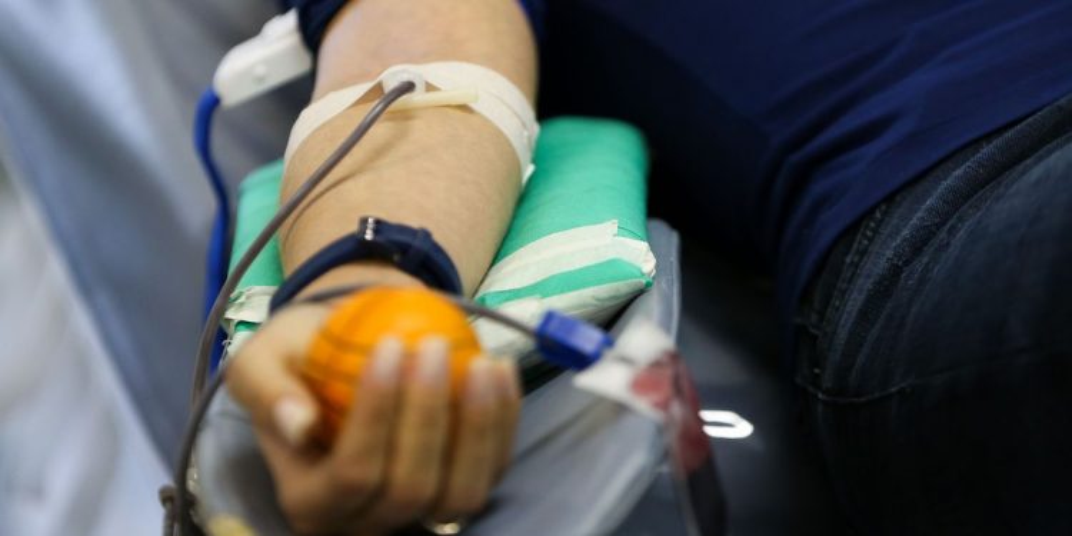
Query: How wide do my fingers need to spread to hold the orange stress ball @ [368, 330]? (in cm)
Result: 5.8 centimetres
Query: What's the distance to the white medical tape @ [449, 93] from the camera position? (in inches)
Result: 29.2 inches
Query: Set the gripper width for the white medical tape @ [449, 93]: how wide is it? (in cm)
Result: 2.1 centimetres
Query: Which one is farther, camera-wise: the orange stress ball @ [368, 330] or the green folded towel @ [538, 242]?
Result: the green folded towel
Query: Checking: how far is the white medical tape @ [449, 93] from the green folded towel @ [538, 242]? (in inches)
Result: 3.3 inches
